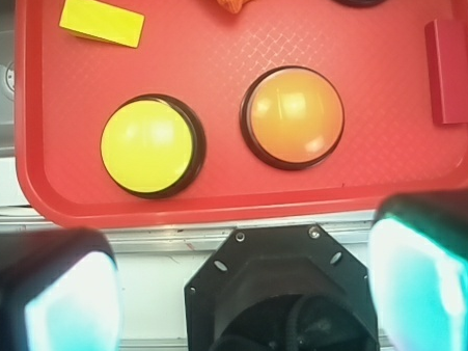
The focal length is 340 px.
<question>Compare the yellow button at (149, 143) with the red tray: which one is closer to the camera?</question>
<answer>the yellow button</answer>
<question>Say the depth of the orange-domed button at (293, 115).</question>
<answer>approximately 265 millimetres</answer>
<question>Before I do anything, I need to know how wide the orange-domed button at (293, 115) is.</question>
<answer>approximately 82 millimetres</answer>
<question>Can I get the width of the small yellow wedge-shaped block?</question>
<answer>approximately 32 millimetres</answer>
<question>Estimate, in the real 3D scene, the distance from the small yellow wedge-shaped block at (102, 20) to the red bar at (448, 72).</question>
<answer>approximately 300 millimetres</answer>
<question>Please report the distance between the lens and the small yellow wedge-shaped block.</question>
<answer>approximately 285 millimetres</answer>
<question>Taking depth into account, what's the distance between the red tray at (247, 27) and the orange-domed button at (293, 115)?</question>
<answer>approximately 93 millimetres</answer>
